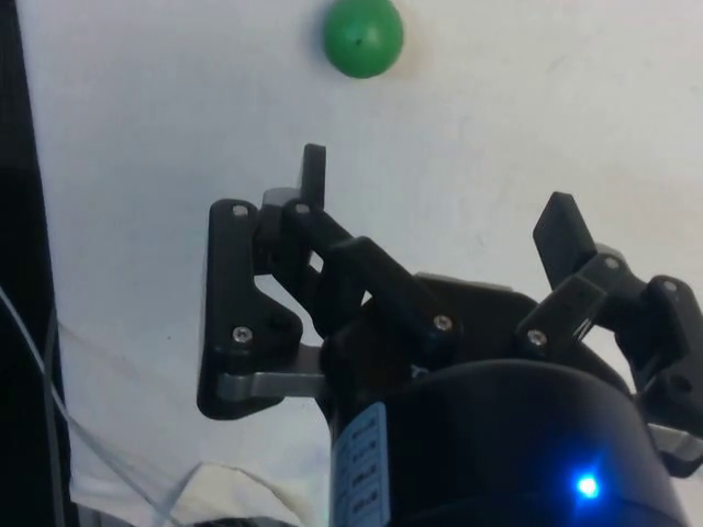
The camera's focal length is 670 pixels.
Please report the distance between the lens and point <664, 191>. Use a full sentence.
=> The photo places point <664, 191> at a depth of 17 inches.
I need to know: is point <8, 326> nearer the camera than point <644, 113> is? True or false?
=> False
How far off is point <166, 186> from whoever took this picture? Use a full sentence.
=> Seen from the camera, point <166, 186> lies at a depth of 18 inches.
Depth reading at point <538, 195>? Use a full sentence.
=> Point <538, 195> sits 17 inches from the camera.
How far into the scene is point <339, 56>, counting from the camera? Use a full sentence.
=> Point <339, 56> has a depth from the camera of 14 inches.
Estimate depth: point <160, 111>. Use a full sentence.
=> The estimated depth of point <160, 111> from the camera is 16 inches.
